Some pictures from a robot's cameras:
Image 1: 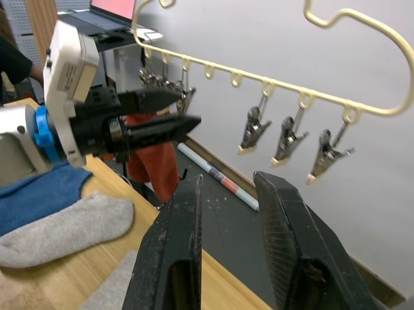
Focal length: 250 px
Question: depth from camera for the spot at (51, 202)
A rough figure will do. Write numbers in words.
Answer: Forty centimetres

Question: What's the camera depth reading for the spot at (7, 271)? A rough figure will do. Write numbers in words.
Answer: Thirty-two centimetres

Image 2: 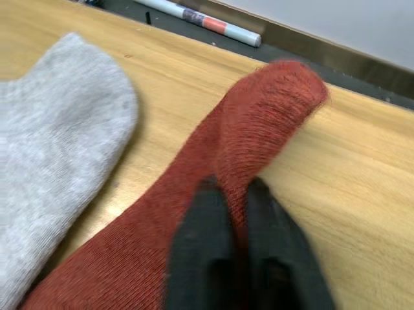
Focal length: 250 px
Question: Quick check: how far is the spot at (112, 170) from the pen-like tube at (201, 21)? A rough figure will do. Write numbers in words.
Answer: One hundred centimetres

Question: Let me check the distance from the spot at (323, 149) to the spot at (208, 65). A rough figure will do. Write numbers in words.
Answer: Eight centimetres

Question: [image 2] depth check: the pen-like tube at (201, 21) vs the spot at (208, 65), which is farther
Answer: The pen-like tube at (201, 21)

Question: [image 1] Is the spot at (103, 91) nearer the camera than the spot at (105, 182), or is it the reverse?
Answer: The spot at (103, 91)

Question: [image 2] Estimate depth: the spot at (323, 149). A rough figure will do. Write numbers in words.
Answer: Twelve centimetres

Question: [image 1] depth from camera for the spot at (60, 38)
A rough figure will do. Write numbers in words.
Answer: Seventeen centimetres

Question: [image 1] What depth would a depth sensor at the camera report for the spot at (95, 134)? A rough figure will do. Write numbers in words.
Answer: Twenty-two centimetres

